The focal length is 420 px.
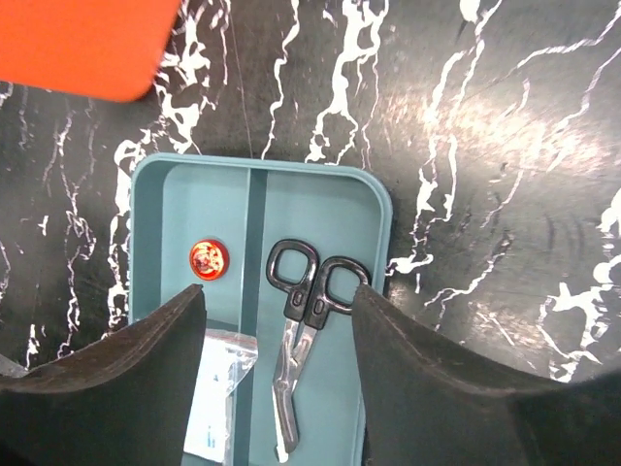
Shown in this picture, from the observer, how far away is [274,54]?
0.797 ft

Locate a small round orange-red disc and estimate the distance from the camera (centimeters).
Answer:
[209,258], 26.2 centimeters

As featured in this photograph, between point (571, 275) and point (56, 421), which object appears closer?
point (56, 421)

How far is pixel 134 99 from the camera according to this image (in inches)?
10.38

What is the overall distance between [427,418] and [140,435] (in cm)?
5.4

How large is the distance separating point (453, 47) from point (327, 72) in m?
0.066

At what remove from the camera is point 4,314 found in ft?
1.114

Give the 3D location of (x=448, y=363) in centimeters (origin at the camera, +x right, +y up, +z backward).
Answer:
(2.5, -2.4, -7.9)

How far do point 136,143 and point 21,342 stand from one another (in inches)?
8.18

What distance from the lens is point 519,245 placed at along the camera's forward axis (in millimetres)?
220

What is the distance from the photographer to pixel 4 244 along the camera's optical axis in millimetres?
328

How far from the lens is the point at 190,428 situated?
0.278 m

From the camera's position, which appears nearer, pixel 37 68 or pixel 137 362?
pixel 137 362

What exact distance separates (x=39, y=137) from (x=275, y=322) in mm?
226

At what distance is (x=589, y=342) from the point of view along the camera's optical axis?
0.711 feet

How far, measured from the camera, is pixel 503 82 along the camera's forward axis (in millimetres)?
212

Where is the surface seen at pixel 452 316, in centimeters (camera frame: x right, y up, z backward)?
(7.7, -4.5, -23.4)

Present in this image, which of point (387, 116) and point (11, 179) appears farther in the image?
point (11, 179)
